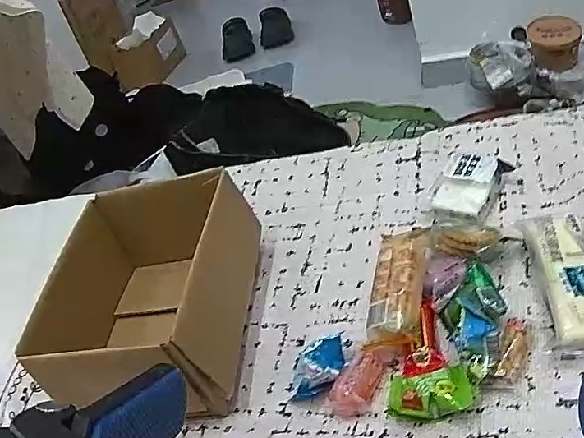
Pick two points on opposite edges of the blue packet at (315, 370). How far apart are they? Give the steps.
Actual span ≈ 6.2 cm
Endpoints: (294, 402), (339, 335)
Span in the image = √((339 - 294)² + (402 - 335)²) = 81 px
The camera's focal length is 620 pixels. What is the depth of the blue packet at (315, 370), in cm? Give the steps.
Distance = focal length × actual span / span in the image = 620 × 6.2 / 81 = 47.5 cm
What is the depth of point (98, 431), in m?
0.090
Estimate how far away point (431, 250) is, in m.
0.499
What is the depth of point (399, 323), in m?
0.437
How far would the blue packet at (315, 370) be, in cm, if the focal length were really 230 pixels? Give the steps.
Distance = focal length × actual span / span in the image = 230 × 6.2 / 81 = 17.6 cm
